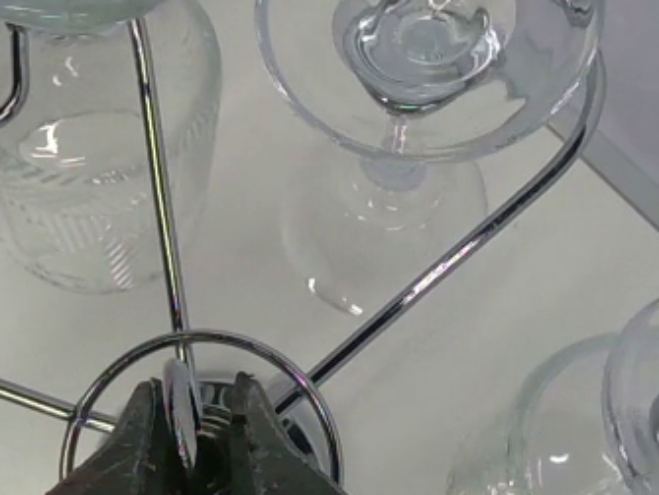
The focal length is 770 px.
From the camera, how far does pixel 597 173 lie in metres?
0.55

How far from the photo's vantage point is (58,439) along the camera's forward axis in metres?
0.45

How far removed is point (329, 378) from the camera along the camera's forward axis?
1.573ft

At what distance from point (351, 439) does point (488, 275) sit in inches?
5.48

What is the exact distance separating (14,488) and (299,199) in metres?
0.26

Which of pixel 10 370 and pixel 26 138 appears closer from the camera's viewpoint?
pixel 26 138

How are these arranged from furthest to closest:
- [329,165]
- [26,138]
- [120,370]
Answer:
[329,165], [120,370], [26,138]

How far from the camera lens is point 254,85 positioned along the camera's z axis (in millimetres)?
536

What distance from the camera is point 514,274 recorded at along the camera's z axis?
51.7 centimetres

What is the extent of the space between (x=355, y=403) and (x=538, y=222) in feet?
0.57

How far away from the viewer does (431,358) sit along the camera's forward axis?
0.49 meters

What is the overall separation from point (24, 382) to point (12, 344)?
25mm

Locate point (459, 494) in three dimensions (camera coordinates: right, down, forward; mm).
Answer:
(77, 149, 469)

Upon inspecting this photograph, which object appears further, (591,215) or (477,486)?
(591,215)

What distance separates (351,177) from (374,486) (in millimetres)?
199

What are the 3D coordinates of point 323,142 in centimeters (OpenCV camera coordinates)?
(-0.5, -7.1, 52.9)

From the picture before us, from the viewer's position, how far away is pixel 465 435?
48.0 cm

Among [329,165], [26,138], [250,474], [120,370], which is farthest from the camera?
[329,165]

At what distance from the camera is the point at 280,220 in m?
0.51

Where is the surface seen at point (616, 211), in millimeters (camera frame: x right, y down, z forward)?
(188, -23, 540)

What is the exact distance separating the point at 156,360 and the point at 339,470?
130mm

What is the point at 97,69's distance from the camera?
0.553 ft

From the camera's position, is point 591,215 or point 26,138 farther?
point 591,215
